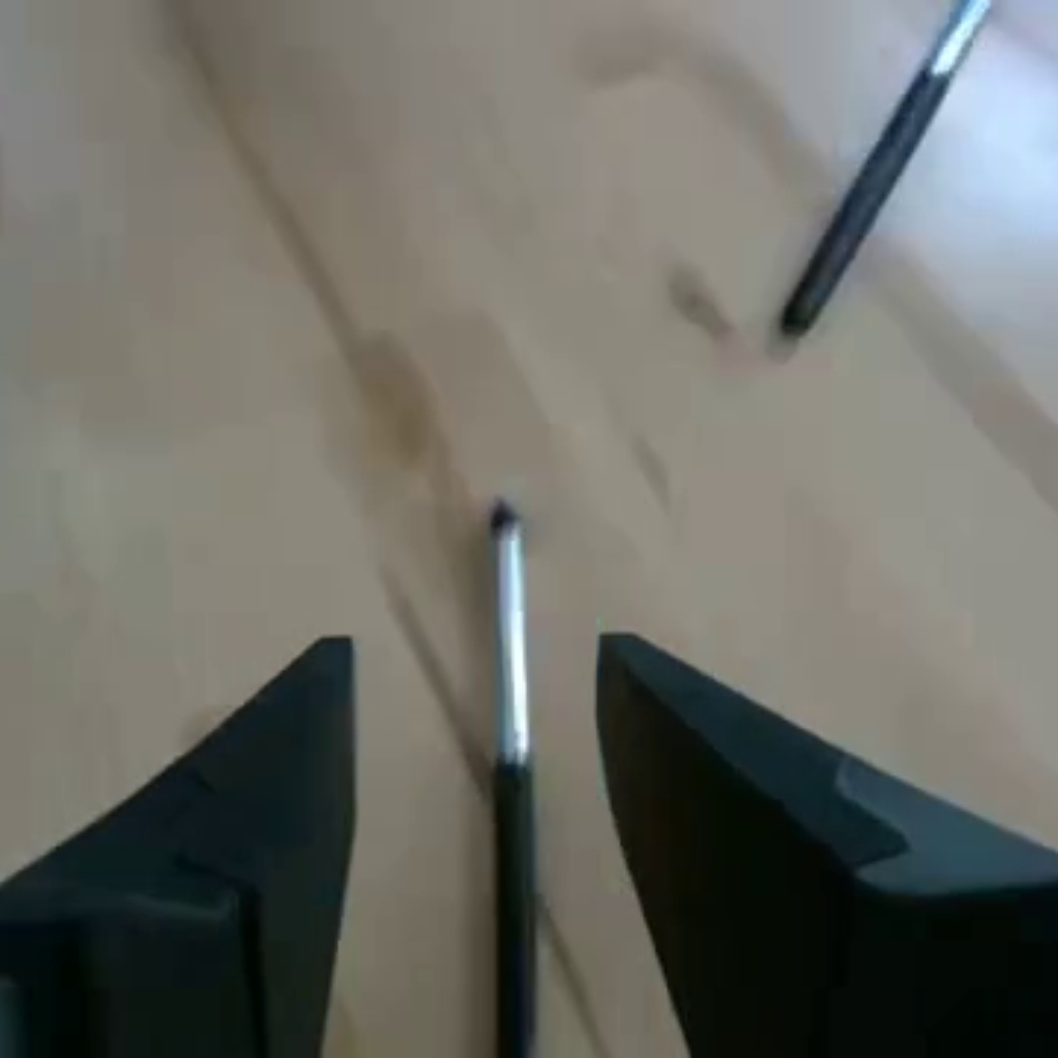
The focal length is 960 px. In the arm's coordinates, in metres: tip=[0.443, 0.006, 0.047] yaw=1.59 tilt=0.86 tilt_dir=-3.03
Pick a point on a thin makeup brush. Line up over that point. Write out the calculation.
Thin makeup brush: pixel (512, 677)
Going straight down, the gripper lands at: (501, 788)
Gap right in the picture ≈ 0.002 m
Gap up in the picture ≈ 0.019 m
Picture right, in the arm's axes = (cos(yaw), sin(yaw)) = (cos(1.59), sin(1.59)) = (-0.019, 1.000)
Picture up, in the arm's axes = (-sin(yaw), cos(yaw)) = (-1.000, -0.019)
Move = gap right × picture right + gap up × picture up = 0.002 × (-0.019, 1.000) + 0.019 × (-1.000, -0.019) = (-0.019, 0.002) m
Goal = tip + move = (0.443, 0.006) + (-0.019, 0.002) = (0.424, 0.008) m
Length of the move = √((-0.019)² + 0.002²) = 0.019 m
Already lined up (within 0.02 m)? 0.019 < 0.02, so yes
